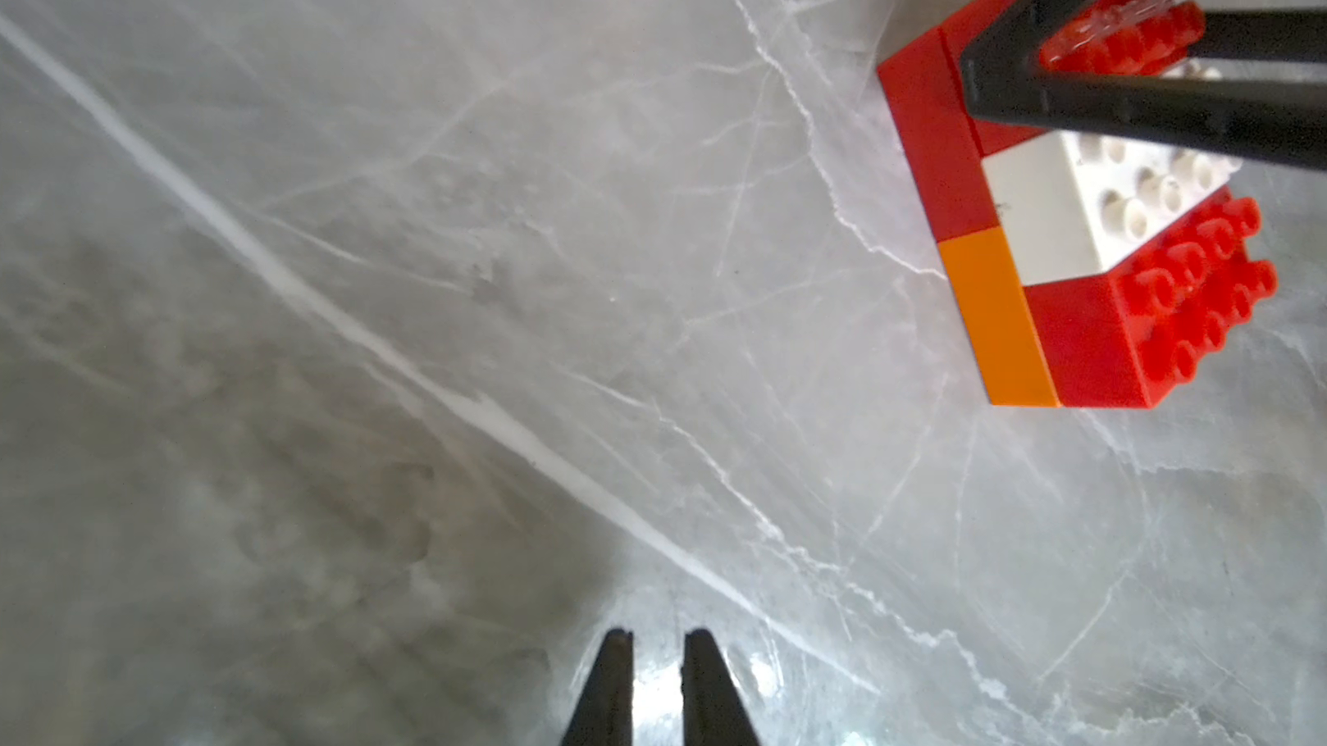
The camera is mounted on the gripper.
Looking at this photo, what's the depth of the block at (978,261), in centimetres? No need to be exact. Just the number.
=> 15
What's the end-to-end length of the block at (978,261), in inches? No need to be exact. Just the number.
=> 2
